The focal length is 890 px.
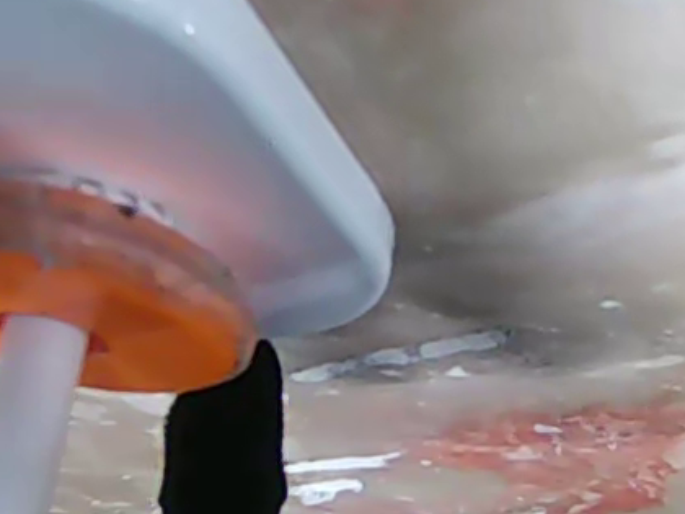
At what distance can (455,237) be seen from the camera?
133 millimetres

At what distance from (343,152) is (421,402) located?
9.4cm

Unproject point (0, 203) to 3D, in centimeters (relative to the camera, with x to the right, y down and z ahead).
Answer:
(-3.8, -0.6, 10.1)

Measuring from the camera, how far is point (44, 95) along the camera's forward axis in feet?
0.30

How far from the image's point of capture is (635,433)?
20.1 centimetres

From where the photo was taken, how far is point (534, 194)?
0.401 feet

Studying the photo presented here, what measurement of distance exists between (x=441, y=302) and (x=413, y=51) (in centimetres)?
6.0

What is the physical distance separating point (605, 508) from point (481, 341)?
0.13 meters

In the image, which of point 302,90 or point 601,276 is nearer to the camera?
point 302,90

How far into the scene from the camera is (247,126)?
9.7 cm

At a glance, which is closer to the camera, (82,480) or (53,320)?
(53,320)

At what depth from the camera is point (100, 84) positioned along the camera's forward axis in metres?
0.09

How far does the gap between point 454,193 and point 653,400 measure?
8.6 cm

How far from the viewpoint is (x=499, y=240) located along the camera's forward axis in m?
0.13

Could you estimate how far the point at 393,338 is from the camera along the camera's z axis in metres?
0.17

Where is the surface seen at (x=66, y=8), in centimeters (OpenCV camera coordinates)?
(-2.5, -2.2, 8.4)
